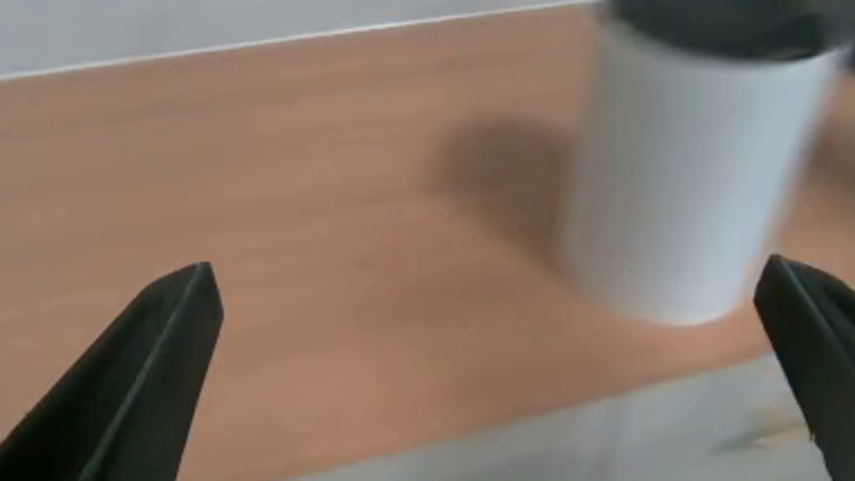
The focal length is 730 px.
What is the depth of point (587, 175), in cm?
47.7
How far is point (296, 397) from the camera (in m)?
0.471
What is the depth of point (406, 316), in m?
0.524
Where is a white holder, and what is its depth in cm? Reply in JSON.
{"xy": [699, 151], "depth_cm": 41.2}
